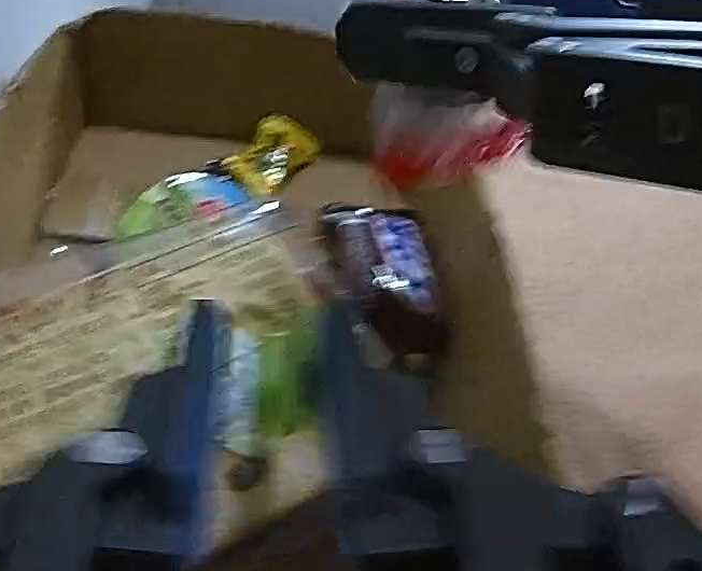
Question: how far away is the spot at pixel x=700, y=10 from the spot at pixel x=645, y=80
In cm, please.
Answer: 7.8cm

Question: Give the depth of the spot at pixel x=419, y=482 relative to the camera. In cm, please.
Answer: 7.7cm

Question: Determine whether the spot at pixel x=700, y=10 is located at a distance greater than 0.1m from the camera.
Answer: Yes

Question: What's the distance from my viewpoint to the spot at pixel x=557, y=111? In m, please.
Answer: 0.094m

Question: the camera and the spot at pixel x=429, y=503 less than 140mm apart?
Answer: Yes

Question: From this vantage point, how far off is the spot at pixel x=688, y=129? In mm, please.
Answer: 85mm

